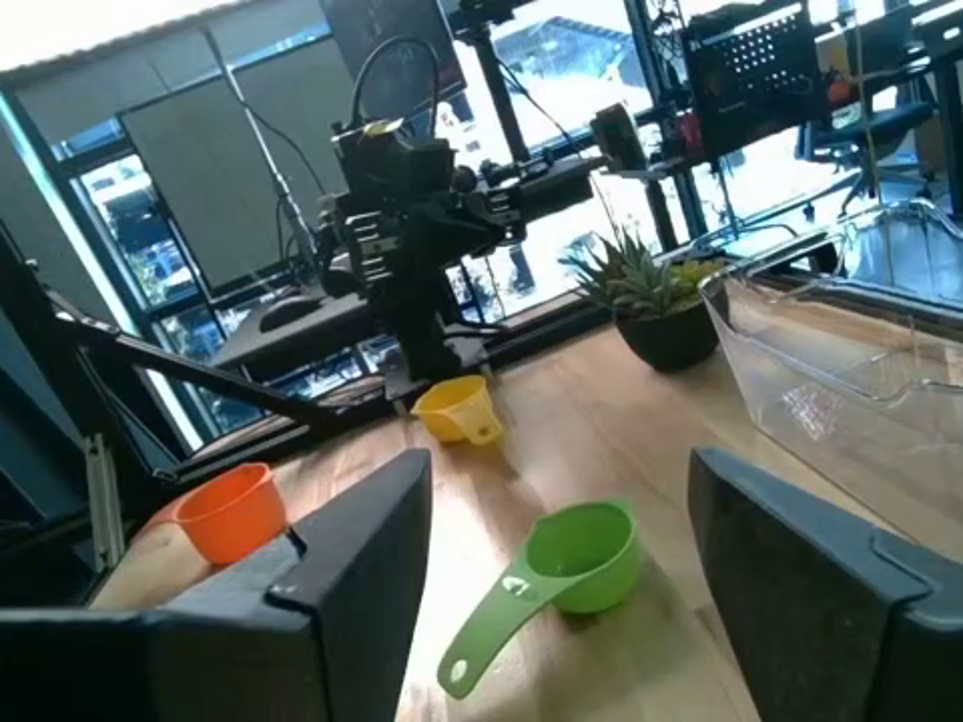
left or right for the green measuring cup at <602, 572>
right
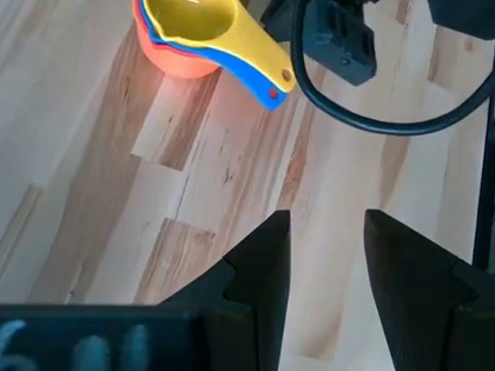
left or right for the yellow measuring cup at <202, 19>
left
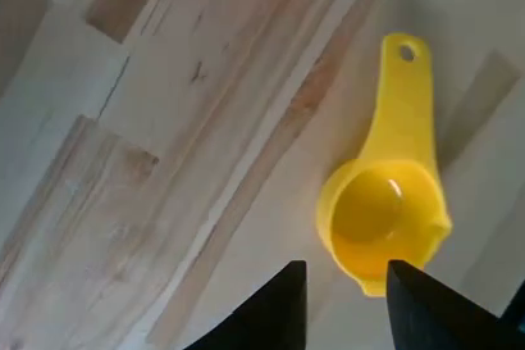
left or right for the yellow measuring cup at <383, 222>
right
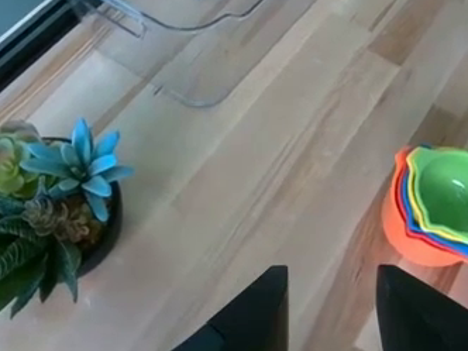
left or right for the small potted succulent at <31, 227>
left
